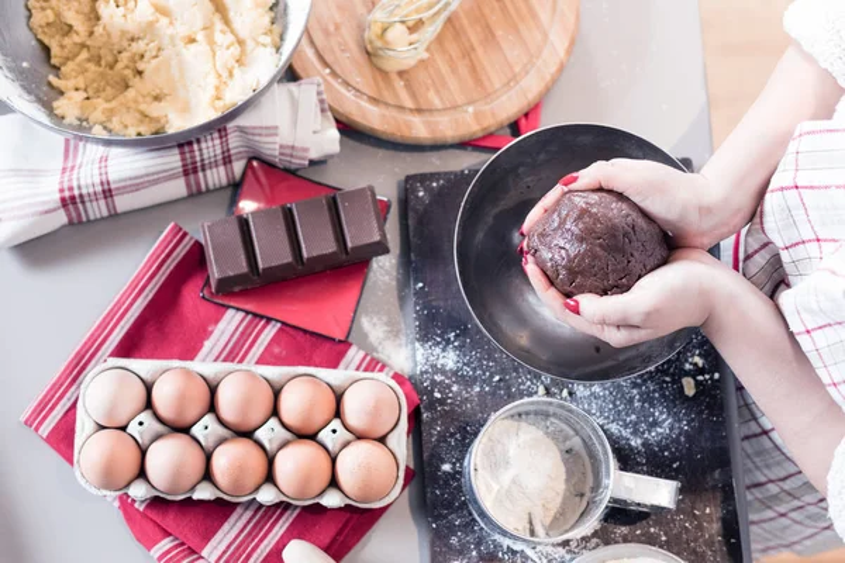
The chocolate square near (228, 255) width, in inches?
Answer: 1.4 inches
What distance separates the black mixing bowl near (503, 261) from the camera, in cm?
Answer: 93.3 centimeters
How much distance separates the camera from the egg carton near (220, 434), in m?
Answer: 0.851 meters
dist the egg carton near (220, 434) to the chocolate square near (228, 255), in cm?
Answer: 14.4 centimeters
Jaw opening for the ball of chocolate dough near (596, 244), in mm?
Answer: 102 millimeters
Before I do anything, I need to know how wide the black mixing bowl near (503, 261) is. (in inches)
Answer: 7.7 inches
